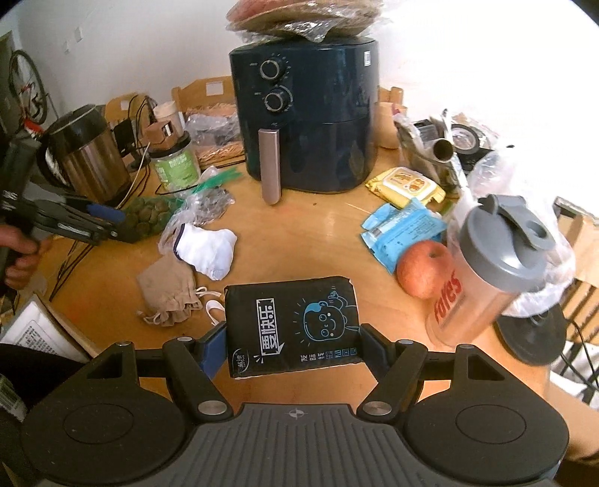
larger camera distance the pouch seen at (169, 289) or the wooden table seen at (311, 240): the wooden table
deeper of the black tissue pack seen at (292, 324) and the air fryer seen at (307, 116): the air fryer
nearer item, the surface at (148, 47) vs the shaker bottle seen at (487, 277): the shaker bottle seen at (487, 277)
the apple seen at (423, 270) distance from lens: 0.324 m
